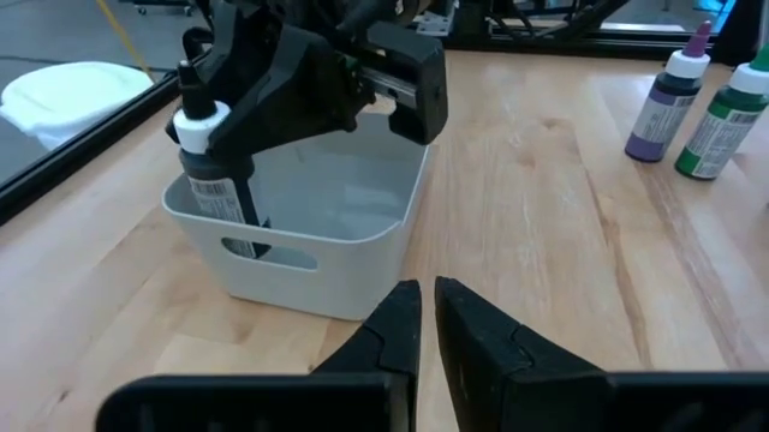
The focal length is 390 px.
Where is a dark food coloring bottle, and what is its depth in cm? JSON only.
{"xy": [677, 85], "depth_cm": 32.4}
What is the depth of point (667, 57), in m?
0.552
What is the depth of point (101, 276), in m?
0.282
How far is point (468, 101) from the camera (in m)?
0.476
